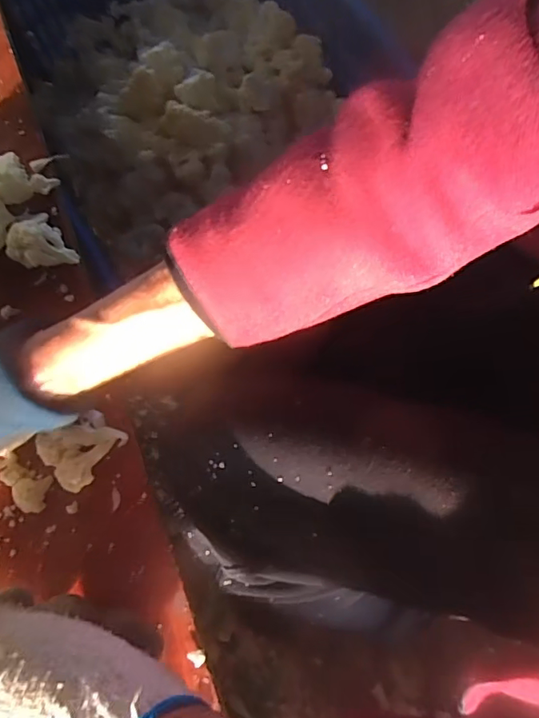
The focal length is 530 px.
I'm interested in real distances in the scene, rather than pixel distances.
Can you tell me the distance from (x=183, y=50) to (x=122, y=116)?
0.333 ft

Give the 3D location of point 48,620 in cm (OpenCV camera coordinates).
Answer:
(-10.1, 11.9, 24.1)

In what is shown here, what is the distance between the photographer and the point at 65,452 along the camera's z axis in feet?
1.016

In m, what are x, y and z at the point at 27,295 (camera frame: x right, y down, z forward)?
(-0.162, -0.043, 0.354)

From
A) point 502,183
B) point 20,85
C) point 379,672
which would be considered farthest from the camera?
point 379,672

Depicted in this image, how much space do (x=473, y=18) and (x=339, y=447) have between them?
19.6cm

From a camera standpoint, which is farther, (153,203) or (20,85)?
(153,203)

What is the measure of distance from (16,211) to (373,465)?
29.7 centimetres

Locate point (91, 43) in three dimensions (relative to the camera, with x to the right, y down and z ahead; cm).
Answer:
(-22.3, -39.5, 66.3)

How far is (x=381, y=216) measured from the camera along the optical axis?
0.268 metres

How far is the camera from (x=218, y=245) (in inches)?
10.50

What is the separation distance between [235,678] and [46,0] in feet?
2.684

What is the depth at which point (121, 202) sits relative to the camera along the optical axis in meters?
0.533

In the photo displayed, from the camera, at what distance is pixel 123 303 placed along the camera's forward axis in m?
0.272

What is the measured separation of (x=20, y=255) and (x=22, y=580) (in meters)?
0.202

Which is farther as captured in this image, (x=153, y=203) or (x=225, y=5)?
(x=225, y=5)

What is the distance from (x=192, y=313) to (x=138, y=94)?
0.341 m

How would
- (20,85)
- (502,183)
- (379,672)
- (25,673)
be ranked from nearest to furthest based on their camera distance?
(25,673)
(502,183)
(20,85)
(379,672)

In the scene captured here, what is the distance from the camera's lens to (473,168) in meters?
0.245

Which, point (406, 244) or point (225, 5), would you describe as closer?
point (406, 244)

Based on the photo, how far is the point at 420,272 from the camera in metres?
0.287

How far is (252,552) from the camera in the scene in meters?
0.288

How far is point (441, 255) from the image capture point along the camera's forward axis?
27.7cm
